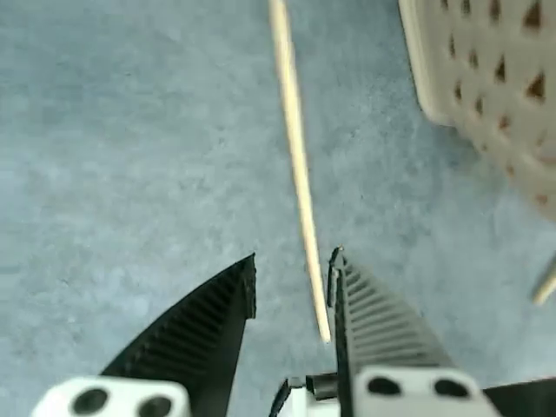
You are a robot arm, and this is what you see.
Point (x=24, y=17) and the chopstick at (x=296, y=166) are 119 mm apart.
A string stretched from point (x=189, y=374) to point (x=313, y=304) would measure 144 mm.
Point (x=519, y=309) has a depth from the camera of 222 mm.
